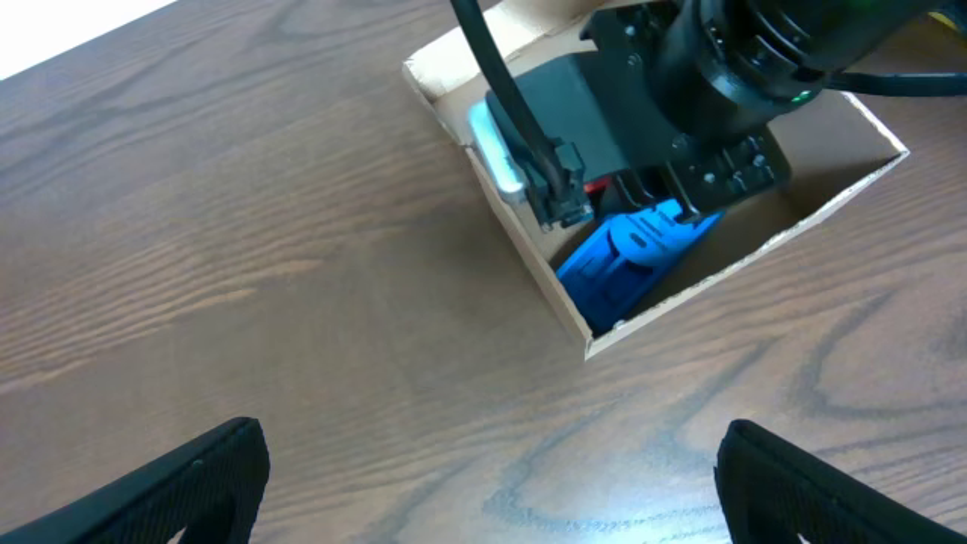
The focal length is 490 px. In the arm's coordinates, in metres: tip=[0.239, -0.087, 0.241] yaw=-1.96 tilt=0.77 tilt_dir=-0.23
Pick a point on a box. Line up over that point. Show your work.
Box: at (840, 148)
Spot straight below the gripper: (542, 432)
Gap right in the picture ≈ 0.178 m
Gap up in the picture ≈ 0.156 m
Picture right, in the arm's axes = (cos(yaw), sin(yaw)) = (cos(-1.96), sin(-1.96)) = (-0.379, -0.925)
Picture up, in the arm's axes = (-sin(yaw), cos(yaw)) = (0.925, -0.379)
Move = gap right × picture right + gap up × picture up = 0.178 × (-0.379, -0.925) + 0.156 × (0.925, -0.379) = (0.077, -0.224) m
Target = tip + move = (0.239, -0.087) + (0.077, -0.224) = (0.316, -0.311) m
Length of the move = √(0.077² + (-0.224)²) = 0.237 m
Lined up already (within 0.02 m)? 0.237 ≥ 0.02, so no
